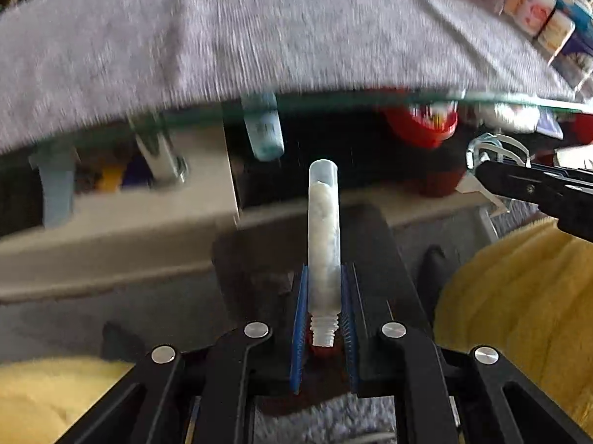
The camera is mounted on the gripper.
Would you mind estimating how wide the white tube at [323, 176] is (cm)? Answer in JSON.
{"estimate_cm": 1.4}
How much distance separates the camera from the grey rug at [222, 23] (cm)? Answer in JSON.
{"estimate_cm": 22.2}
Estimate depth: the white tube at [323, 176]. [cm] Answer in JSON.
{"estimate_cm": 15.1}
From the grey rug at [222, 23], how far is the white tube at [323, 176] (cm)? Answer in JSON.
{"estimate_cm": 18.1}
